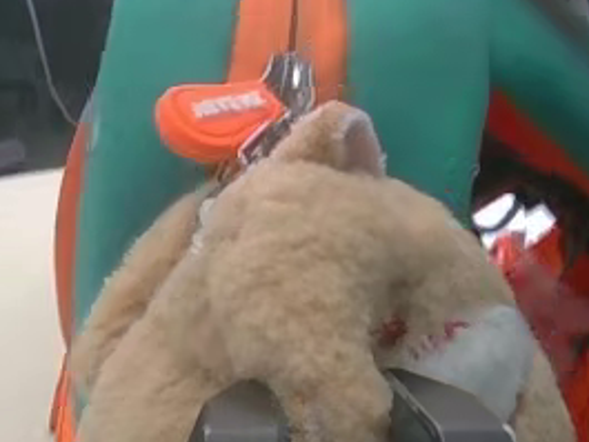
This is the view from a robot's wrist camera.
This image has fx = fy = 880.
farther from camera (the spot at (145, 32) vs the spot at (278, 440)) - the spot at (145, 32)
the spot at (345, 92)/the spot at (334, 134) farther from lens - the spot at (345, 92)
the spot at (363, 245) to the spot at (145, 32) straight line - 81 millimetres
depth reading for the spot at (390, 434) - 84 millimetres
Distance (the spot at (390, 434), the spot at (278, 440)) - 18 millimetres
